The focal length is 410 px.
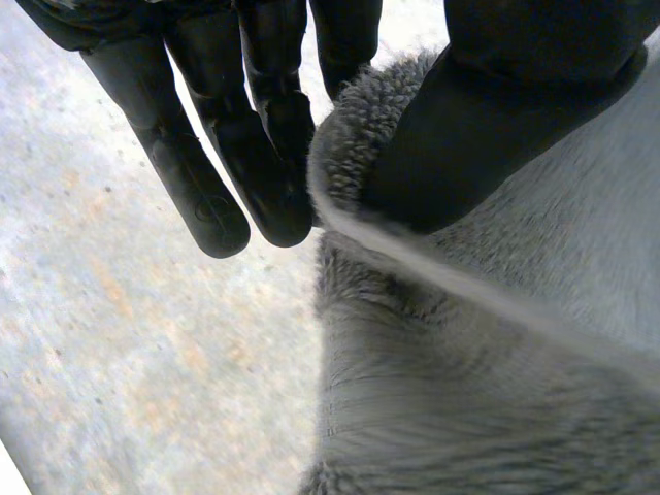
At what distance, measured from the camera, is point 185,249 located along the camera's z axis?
2.062 feet

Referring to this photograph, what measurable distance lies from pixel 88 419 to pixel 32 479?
96 mm

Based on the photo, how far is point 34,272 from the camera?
594mm

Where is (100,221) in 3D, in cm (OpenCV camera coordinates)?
(-35.5, -4.6, 61.9)

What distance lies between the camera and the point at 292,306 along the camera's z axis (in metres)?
0.633

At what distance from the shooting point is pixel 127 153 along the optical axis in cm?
64.1

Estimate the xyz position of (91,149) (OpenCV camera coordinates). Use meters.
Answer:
(-0.379, -0.161, 0.634)

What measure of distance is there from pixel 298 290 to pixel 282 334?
0.073 meters

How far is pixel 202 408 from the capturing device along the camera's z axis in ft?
1.928

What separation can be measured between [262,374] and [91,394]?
24.3 centimetres

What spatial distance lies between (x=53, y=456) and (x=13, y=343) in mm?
168

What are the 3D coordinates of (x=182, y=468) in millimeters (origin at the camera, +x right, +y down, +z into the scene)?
(-211, 309, 569)

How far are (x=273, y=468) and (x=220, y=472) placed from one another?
2.99 inches

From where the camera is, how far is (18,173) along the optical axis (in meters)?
0.611

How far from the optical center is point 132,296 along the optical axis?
60.6 centimetres

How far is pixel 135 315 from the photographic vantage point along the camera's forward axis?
1.973 ft

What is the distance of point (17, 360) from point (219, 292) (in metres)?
0.295

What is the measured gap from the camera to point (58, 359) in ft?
1.895
